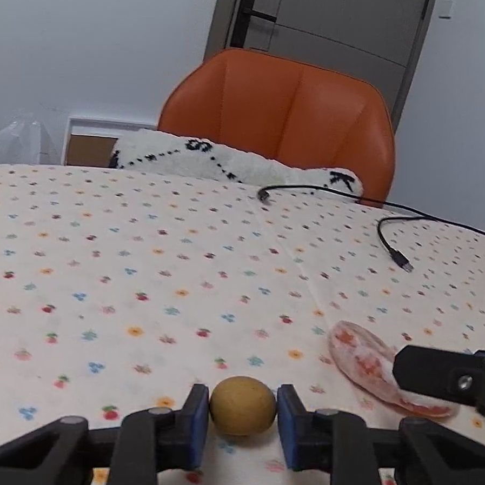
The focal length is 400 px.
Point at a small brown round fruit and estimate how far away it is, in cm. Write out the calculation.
Pixel: (242, 405)
Opposite edges: (242, 376), (242, 438)
Size in the image = 438 - 376 = 62 px
True size ~ 2.5 cm
Depth = focal length * true size / size in the image = 400 * 2.5 / 62 = 16.1 cm
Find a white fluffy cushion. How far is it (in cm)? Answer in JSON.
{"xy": [228, 162], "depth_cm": 70.4}
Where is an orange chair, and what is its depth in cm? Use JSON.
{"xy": [283, 111], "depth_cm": 77.5}
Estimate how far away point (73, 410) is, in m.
0.159
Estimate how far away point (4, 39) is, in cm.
111.5
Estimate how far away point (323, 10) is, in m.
1.269
